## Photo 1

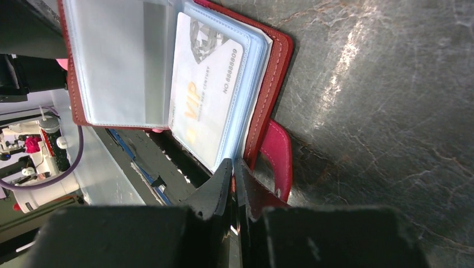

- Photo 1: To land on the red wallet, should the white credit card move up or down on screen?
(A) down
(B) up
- A
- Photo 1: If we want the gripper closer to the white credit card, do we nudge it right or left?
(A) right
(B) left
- B
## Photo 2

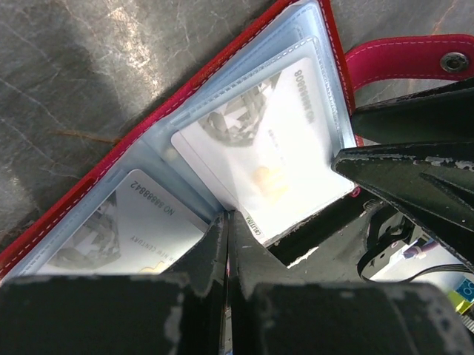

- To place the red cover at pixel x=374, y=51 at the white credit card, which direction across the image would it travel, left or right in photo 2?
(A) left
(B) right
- A
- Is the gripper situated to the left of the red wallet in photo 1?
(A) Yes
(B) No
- A
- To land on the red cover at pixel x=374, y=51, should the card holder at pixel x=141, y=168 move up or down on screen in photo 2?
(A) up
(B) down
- A
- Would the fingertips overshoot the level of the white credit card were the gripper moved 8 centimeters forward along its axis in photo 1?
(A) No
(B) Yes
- B
